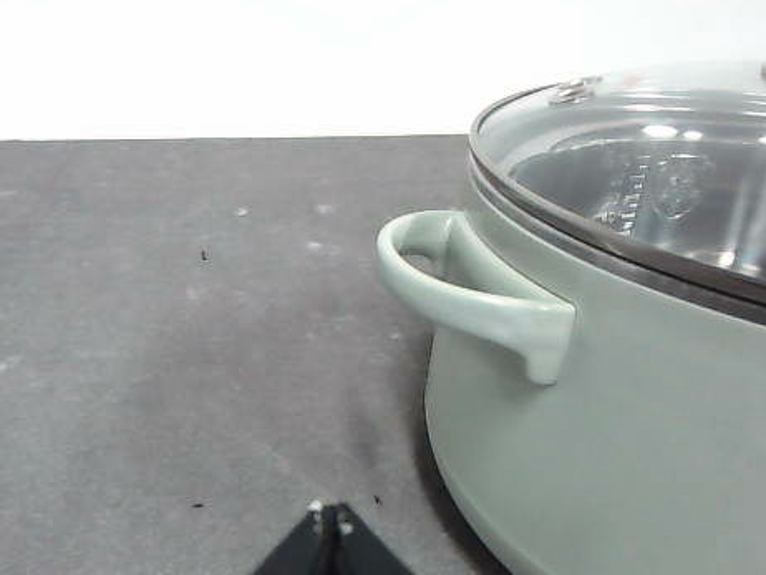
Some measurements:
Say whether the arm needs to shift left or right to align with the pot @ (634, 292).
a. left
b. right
b
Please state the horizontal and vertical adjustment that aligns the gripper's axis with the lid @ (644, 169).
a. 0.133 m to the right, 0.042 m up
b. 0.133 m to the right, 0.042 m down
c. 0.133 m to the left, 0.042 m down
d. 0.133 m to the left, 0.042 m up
a
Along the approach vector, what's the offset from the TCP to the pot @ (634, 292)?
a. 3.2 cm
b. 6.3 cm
b
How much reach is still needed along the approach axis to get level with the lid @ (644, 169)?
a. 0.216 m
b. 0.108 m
a
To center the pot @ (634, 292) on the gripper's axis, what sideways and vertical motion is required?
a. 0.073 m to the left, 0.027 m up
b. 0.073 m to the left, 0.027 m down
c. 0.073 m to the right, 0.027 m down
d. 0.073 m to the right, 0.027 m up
d
